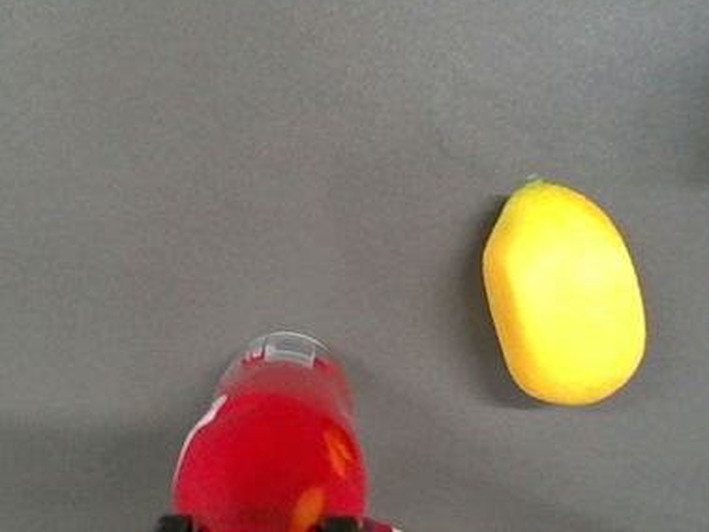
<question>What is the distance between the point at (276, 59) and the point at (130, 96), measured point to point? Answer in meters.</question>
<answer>0.059m.</answer>
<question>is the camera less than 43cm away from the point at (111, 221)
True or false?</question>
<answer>True.</answer>
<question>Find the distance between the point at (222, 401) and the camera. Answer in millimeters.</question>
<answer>190mm.</answer>
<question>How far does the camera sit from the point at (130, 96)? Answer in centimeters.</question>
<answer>28.1cm.</answer>
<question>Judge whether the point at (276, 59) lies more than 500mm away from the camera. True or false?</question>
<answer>False.</answer>
